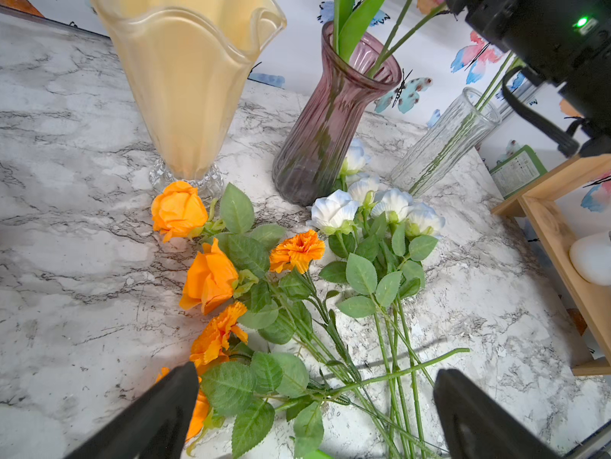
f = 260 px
Panning a tight window horizontally from the orange marigold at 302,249 toward the creamy yellow vase at 190,46: is that a pan to the left or right?
Answer: left
If x-coordinates increased from the right edge toward the left edge, would the creamy yellow vase at 190,46 have a lower x-coordinate than the orange marigold?
Answer: no
If the two were slid sideways, each keeping its distance from the camera, until they overlapped in the picture, which of the creamy yellow vase at 190,46 or the orange marigold would be on top?
Answer: the creamy yellow vase
Suppose a person claims the orange marigold is closer to the lens than the creamy yellow vase at 190,46. Is that person wrong or right?
Answer: wrong
